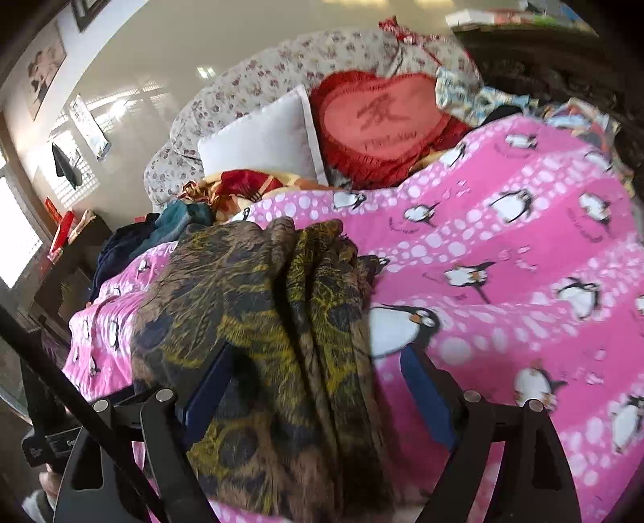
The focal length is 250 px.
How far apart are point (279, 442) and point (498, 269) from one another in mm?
211

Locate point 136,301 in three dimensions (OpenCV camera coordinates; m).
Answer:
(-0.283, 0.037, 0.313)

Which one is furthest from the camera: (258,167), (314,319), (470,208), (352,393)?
(258,167)

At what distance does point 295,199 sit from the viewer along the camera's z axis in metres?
0.36

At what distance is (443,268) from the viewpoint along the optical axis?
220 mm

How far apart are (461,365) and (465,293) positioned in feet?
0.28

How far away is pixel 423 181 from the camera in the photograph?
32.3cm

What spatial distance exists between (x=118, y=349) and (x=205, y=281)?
238 millimetres

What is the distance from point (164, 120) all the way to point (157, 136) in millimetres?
106

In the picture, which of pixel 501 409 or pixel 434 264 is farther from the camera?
pixel 434 264

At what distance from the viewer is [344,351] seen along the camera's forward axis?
0.12 meters

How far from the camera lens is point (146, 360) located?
5.77 inches

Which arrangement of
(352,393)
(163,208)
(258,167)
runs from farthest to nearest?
(163,208) > (258,167) > (352,393)

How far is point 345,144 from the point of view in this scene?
56.3 centimetres

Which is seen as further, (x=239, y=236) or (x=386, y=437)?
(x=239, y=236)

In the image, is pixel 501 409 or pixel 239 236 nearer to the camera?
pixel 501 409

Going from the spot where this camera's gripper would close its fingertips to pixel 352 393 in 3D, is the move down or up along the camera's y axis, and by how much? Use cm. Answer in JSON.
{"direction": "down", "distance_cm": 2.2}

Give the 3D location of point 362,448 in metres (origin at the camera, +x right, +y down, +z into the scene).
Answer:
(0.023, 0.085, 0.100)

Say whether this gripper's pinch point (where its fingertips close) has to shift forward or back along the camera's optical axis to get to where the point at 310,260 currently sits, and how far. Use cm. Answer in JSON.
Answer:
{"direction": "forward", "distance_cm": 3.3}

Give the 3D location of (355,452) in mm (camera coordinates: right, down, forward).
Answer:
(19, 88, 100)

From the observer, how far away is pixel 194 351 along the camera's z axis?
13.3 centimetres

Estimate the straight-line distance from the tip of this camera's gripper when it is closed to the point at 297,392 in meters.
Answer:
0.03

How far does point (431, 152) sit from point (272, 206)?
33.2 cm

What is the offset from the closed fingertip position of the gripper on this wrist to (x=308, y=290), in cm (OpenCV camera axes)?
(-0.6, -2.9, 1.9)

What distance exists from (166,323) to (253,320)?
0.279 ft

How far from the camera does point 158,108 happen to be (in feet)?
2.72

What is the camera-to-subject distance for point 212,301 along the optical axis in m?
0.15
